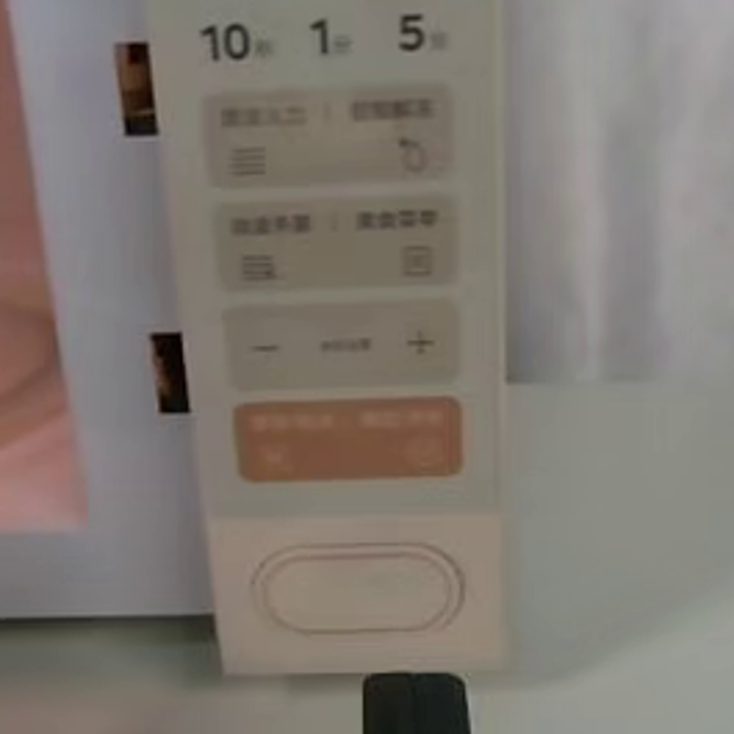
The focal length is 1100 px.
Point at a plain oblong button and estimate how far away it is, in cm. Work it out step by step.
Location: (361, 588)
Edges: (256, 589), (463, 589)
Size in the image = 463 - 256 = 207 px
Physical size ≈ 5.7 cm
Distance = focal length * physical size / size in the image = 1100 * 5.7 / 207 = 30.3 cm
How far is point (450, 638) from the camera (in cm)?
30.6
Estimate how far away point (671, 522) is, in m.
0.402
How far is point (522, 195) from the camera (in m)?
0.589
